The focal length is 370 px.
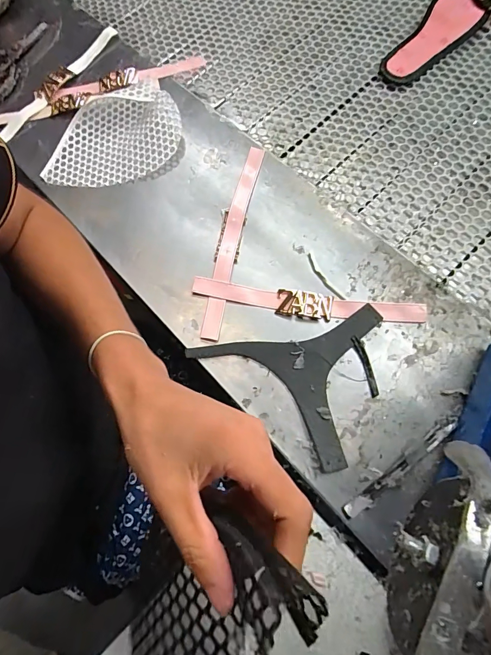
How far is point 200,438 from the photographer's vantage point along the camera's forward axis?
7.92 inches

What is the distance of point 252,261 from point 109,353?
23.7cm

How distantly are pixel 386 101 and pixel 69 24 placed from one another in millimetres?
517

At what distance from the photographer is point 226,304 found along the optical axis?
0.425 m

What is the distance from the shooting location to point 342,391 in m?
0.400

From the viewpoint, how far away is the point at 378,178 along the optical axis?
1.603 ft

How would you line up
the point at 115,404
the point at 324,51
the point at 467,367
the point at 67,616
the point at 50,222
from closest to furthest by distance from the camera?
the point at 115,404, the point at 50,222, the point at 467,367, the point at 324,51, the point at 67,616

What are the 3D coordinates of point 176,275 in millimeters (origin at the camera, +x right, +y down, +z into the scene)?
(-83, -63, 433)

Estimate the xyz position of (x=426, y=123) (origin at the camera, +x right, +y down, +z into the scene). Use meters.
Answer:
(0.245, -0.280, 0.507)

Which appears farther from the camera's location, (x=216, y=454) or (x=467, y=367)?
(x=467, y=367)

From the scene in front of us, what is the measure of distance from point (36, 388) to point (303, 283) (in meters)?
0.287

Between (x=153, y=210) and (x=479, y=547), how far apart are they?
430 mm

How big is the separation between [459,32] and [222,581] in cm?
73.1

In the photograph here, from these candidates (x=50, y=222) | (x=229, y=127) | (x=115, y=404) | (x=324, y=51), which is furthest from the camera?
(x=324, y=51)

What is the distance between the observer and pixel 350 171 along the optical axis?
1.613 feet

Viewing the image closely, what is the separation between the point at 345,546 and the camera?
372mm

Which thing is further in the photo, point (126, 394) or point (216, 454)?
point (126, 394)

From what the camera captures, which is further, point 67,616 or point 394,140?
point 67,616

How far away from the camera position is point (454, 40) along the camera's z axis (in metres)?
0.538

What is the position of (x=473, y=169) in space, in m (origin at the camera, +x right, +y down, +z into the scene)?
(0.293, -0.206, 0.490)

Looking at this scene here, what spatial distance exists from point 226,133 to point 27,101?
31.1 cm

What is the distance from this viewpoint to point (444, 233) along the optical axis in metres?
0.468

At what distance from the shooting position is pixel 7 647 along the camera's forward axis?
0.922 meters
